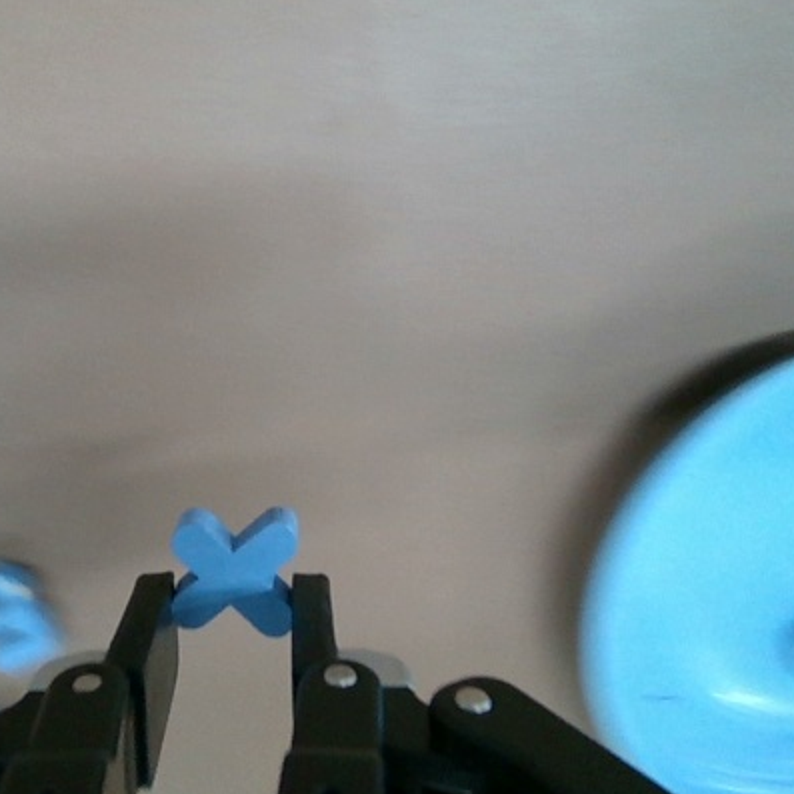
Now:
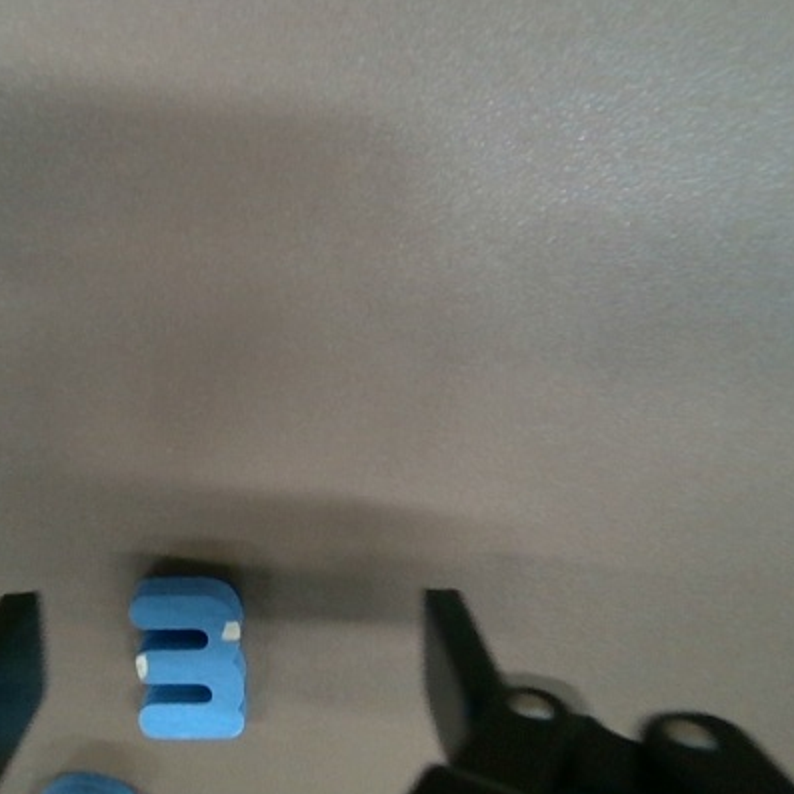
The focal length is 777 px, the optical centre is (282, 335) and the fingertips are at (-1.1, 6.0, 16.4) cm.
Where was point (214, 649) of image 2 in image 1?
[14, 605]
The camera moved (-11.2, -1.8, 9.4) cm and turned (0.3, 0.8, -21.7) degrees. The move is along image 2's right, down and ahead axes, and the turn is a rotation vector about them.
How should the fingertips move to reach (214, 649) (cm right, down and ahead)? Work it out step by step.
In image 1: (14, 605)
Lens distortion: small
Without the rotation = (14, 605) rotated by (-0.3, -0.8, 21.7) degrees = (-81, 490)
Disparity in x = -81 - 214 = -295 px
Pixels from centre = -81 - 282 = -363 px
Depth = (focal length · move right - pixels from centre · move ahead) / disparity = (777 · (-11.2) - (-363) · 9.4) / (-295) = (-8702.4 - (-3412.2)) / (-295) = -5290.2 / (-295) = 17.9 cm
Right of the camera = (x - centre x) · depth / focal length = (214 - 282) · 17.9 / 777 = -1.6 cm
Down from the camera = (y - centre y) · depth / focal length = (649 - 335) · 17.9 / 777 = 7.2 cm
Offset = (right, down, depth) - fingertips = (-1.6, 7.2, 17.9) - (-1.1, 6.0, 16.4) = (-0.5, 1.2, 1.5) cm
Between the fingers? maybe
